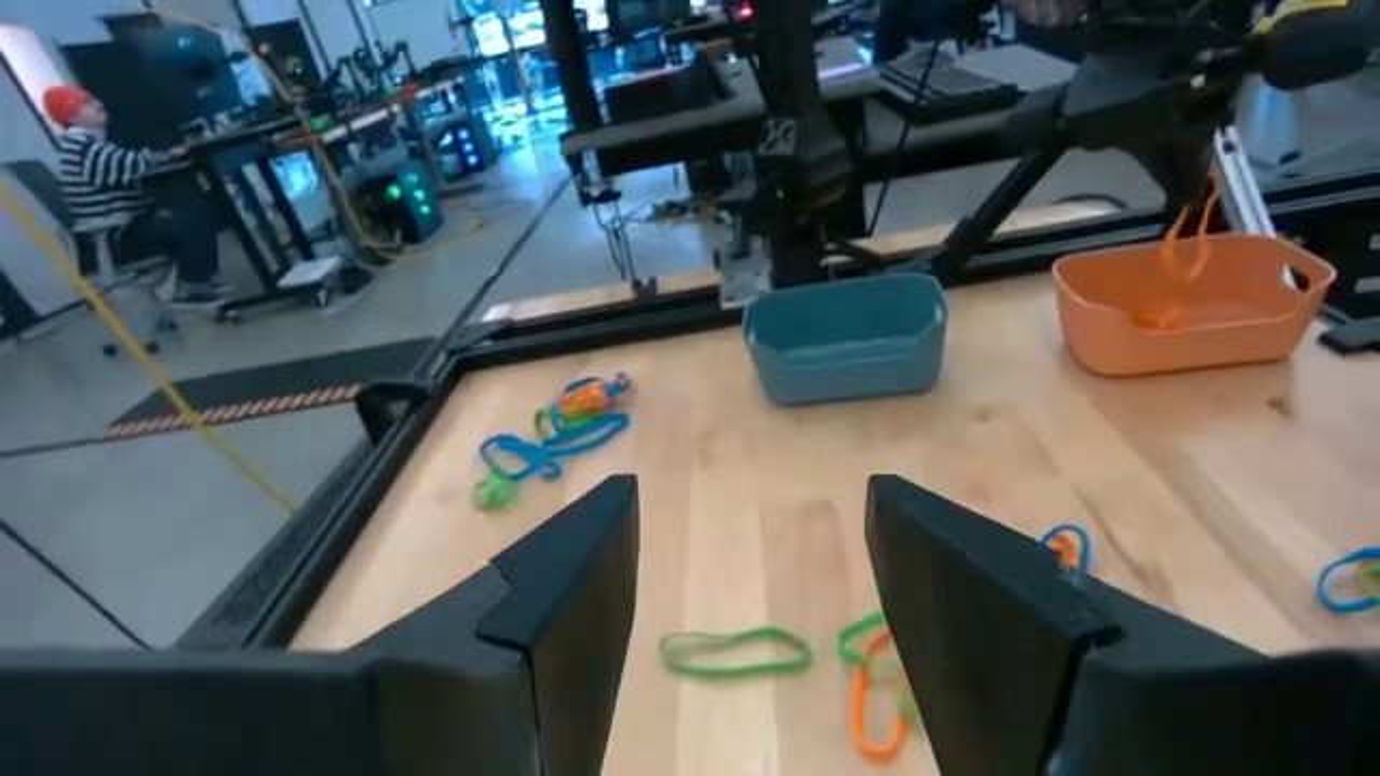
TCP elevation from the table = 227 mm
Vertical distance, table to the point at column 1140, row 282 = 30 mm
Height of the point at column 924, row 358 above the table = 29 mm
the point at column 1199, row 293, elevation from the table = 16 mm
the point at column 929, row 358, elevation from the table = 28 mm
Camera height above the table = 301 mm
